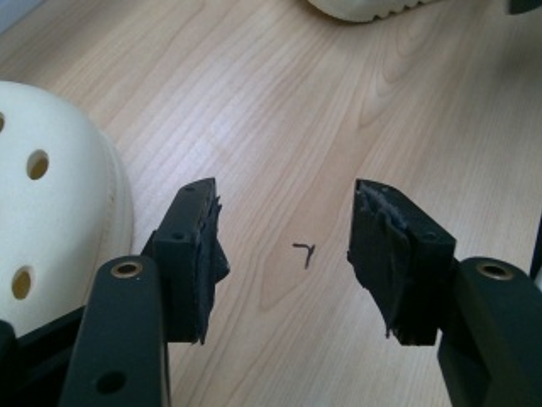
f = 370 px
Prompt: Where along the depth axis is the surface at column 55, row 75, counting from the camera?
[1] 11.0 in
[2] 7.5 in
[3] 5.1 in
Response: [2] 7.5 in

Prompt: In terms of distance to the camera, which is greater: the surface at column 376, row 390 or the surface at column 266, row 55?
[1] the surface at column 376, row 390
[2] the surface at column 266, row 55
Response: [2] the surface at column 266, row 55

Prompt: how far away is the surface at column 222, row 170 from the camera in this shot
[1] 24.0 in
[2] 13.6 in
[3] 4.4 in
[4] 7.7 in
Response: [4] 7.7 in

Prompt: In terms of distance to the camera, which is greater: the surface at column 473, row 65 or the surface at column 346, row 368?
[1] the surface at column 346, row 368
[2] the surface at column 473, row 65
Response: [2] the surface at column 473, row 65

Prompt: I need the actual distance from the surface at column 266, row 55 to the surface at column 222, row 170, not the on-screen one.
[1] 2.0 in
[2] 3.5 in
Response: [2] 3.5 in

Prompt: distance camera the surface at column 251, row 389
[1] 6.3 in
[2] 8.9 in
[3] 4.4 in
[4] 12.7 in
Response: [1] 6.3 in

